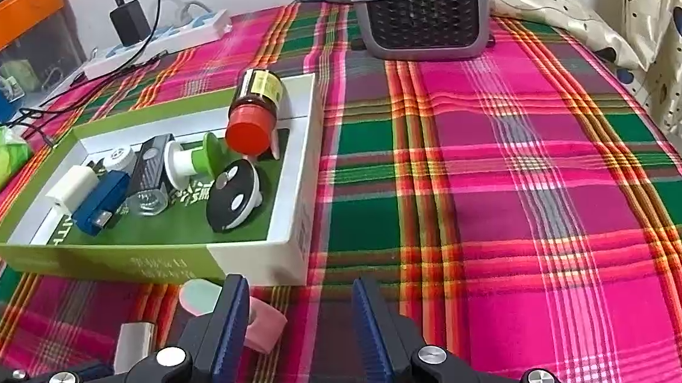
Determine whether the plaid cloth seen at (x=515, y=202) or the red cap seen at (x=251, y=126) is closer to the camera.

plaid cloth

How broad is the red cap seen at (x=251, y=126), in metres?

0.026

